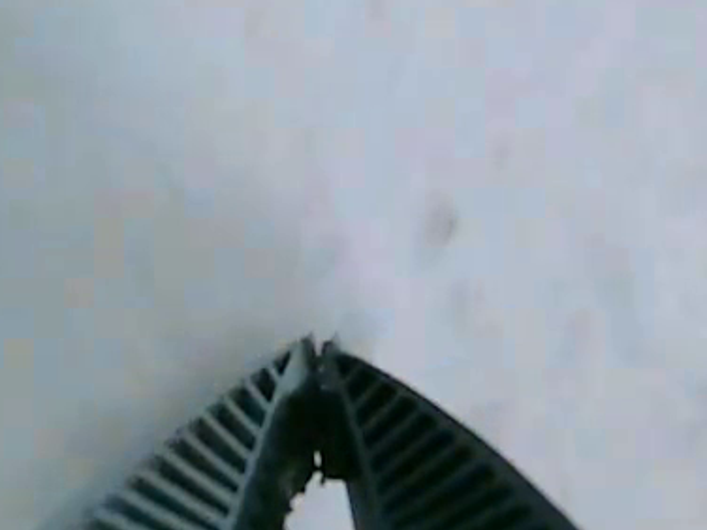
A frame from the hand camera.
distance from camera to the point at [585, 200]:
140 millimeters
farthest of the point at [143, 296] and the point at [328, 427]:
The point at [143, 296]
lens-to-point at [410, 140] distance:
141 millimeters
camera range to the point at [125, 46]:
144 millimeters
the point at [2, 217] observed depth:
145 millimeters
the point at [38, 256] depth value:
144 millimeters
